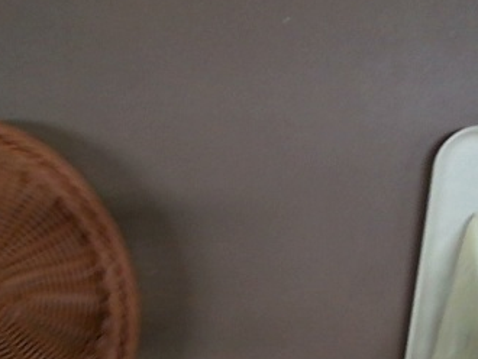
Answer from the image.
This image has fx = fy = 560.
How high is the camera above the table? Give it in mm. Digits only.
460
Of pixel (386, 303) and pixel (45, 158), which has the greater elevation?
pixel (45, 158)
